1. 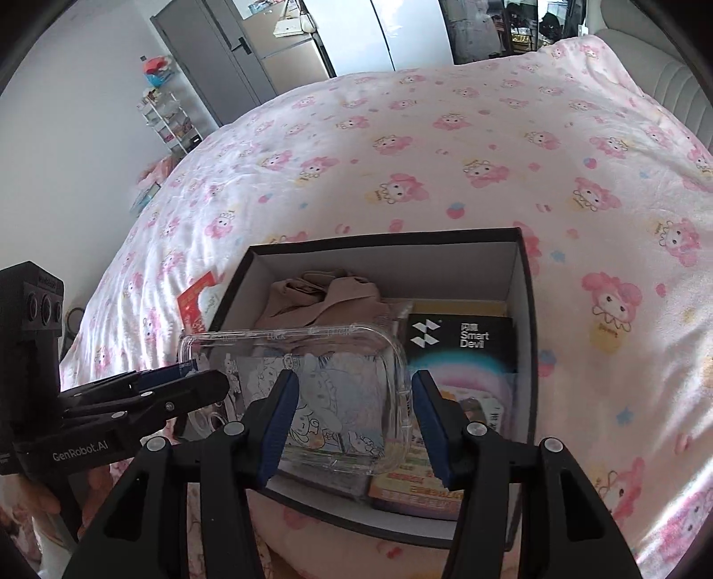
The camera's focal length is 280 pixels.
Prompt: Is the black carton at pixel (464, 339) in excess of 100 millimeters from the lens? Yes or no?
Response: yes

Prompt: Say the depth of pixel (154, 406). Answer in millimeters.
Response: 98 millimeters

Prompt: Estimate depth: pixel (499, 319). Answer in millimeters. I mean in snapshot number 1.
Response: 228 millimeters

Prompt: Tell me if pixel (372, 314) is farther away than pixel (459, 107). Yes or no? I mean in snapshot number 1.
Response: no

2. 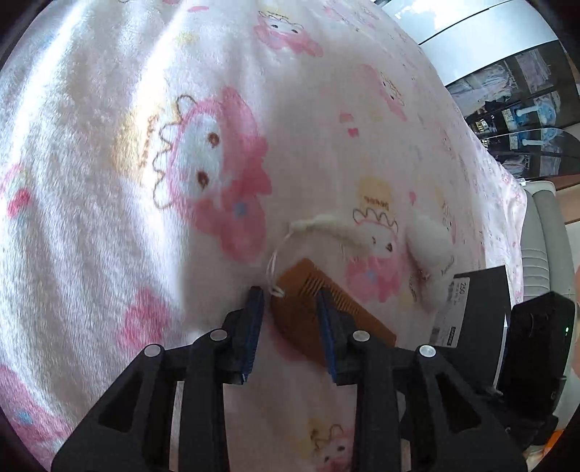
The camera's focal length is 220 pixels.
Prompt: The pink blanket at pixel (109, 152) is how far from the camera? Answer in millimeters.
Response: 71 millimeters

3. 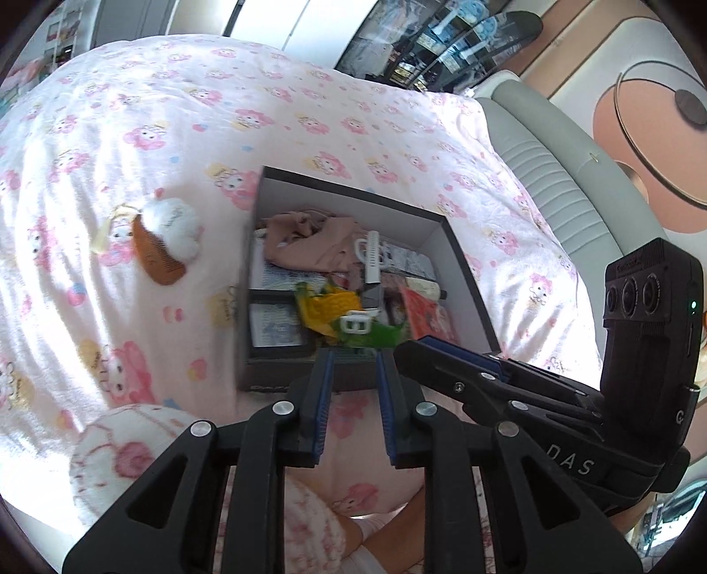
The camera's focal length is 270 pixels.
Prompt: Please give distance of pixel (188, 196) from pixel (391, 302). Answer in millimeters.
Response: 322 millimeters

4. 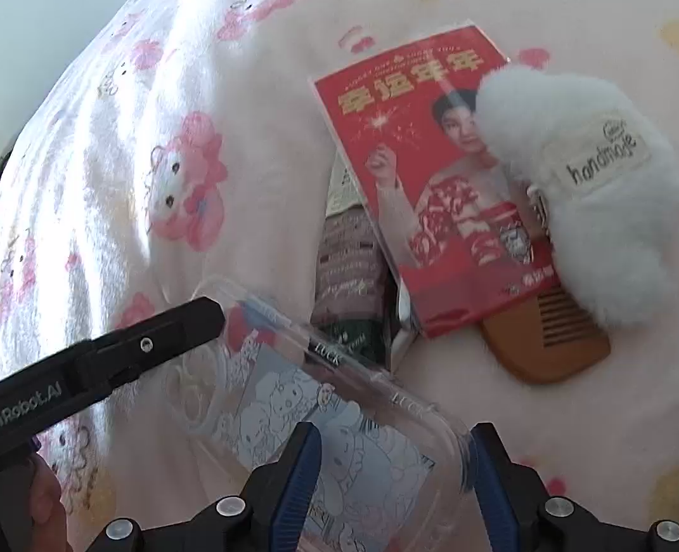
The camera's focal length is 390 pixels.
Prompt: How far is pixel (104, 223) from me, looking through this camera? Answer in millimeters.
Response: 230 millimeters

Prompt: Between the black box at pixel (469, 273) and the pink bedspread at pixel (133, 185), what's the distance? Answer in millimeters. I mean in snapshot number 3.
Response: 510 millimeters

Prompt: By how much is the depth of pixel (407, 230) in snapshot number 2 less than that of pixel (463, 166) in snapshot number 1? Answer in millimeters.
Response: 211 millimeters

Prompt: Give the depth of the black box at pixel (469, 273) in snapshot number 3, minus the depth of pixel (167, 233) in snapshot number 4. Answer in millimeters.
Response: 163 millimeters

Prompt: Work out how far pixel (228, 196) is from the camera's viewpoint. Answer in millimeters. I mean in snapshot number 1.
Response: 572 millimeters

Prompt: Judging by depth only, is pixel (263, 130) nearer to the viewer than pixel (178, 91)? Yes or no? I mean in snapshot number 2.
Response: no

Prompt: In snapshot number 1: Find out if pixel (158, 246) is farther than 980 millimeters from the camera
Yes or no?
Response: no

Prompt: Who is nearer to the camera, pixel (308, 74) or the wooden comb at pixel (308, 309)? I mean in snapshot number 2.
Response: the wooden comb at pixel (308, 309)

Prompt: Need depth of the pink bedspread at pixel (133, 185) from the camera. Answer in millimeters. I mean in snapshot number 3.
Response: 278 millimeters

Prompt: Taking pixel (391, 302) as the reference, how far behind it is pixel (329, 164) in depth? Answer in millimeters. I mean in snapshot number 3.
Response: 159 millimeters

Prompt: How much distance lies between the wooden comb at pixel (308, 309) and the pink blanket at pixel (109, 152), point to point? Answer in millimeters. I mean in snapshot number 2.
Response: 129 millimeters

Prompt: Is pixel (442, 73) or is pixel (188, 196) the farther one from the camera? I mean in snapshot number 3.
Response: pixel (442, 73)

